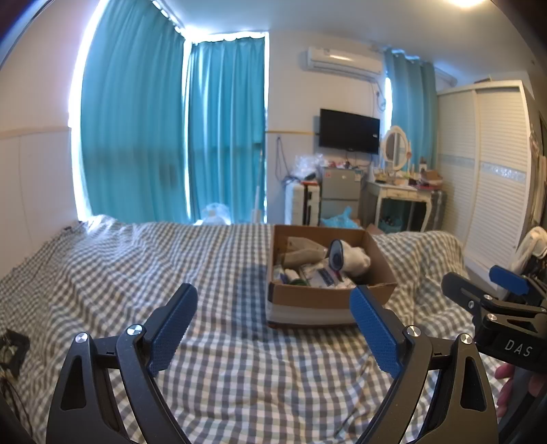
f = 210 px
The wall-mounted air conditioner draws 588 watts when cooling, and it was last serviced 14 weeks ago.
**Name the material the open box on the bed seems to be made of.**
Brown cardboard

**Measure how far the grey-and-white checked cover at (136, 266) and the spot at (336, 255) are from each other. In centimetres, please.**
approximately 44.2 centimeters

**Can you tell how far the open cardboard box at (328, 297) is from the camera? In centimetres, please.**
approximately 29.5 centimeters

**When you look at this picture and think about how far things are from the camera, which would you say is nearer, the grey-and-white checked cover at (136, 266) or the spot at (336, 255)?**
the spot at (336, 255)

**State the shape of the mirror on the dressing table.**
The mirror is oval.

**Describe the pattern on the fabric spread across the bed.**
The fabric has a checked pattern of dark and light squares.

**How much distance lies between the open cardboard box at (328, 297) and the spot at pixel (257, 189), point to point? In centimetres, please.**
approximately 215.1 centimeters

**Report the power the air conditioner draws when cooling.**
The air conditioner draws 588 watts when cooling.

